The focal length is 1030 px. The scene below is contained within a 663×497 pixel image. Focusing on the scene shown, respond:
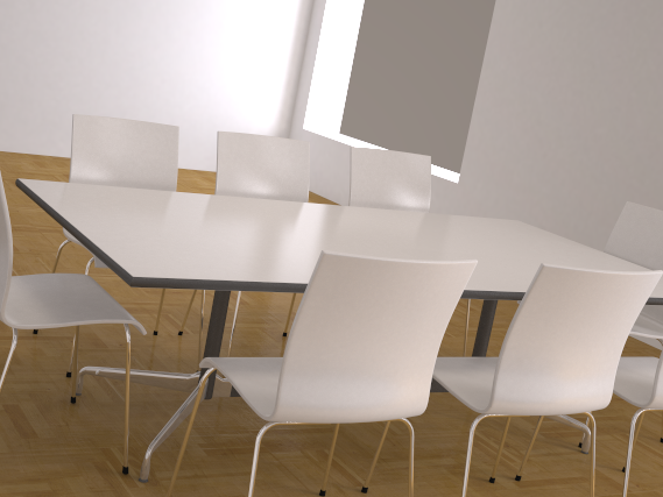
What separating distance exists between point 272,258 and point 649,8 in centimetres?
395

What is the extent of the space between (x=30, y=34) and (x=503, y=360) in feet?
20.9

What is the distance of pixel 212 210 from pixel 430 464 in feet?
3.93

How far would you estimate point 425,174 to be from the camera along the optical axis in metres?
5.10

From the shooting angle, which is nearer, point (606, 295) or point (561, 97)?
point (606, 295)

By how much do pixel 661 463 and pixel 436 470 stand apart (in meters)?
1.08

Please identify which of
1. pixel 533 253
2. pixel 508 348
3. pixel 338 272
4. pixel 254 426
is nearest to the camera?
pixel 338 272

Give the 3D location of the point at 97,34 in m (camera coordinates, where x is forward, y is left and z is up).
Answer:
(8.50, 1.97, 1.80)

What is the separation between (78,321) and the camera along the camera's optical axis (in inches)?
119

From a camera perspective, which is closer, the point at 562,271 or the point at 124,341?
the point at 562,271

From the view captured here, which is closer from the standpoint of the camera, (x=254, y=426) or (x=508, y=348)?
(x=508, y=348)

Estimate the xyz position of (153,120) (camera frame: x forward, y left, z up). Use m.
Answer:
(8.98, 1.57, 1.13)

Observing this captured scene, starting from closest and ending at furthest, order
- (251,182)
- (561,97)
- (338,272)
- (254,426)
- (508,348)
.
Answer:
(338,272) → (508,348) → (254,426) → (251,182) → (561,97)

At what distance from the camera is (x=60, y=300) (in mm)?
3168

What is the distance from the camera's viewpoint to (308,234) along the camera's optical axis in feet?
12.0

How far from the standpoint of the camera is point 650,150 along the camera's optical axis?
6176 millimetres

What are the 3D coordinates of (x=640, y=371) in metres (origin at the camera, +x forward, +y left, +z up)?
(3.70, -1.07, -0.42)

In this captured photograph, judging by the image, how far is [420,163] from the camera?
509 cm

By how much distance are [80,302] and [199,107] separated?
20.3ft

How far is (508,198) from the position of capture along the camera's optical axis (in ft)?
23.5

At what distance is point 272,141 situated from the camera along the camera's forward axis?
467 centimetres

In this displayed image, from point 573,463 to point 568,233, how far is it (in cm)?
286

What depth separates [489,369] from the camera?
336 cm
